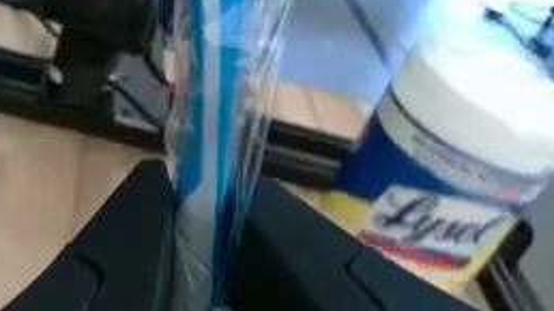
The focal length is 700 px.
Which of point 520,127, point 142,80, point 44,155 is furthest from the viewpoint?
point 142,80

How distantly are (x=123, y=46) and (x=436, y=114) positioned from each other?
0.807ft

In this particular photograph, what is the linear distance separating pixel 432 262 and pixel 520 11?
411.6cm

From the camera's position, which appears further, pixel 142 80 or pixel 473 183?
pixel 142 80

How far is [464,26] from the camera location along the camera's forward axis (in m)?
3.779

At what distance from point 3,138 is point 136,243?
498 millimetres

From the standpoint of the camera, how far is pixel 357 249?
0.080 m

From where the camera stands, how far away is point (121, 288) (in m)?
0.066

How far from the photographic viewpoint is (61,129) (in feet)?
1.871

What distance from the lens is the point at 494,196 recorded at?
0.425 metres

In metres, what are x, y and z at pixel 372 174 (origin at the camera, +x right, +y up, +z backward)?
(0.055, -0.010, -0.448)

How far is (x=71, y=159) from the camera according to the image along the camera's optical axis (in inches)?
21.59

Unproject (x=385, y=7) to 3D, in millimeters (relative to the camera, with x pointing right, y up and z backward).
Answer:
(527, 745, -3598)

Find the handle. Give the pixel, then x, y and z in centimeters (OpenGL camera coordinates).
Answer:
(205, 232), at (-1.0, -1.0, -9.4)

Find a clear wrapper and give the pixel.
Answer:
(211, 20)

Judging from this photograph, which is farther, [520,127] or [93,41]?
[93,41]

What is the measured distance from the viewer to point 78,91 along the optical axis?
564 mm

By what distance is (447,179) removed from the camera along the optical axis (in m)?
0.422

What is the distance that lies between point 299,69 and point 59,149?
2.221m
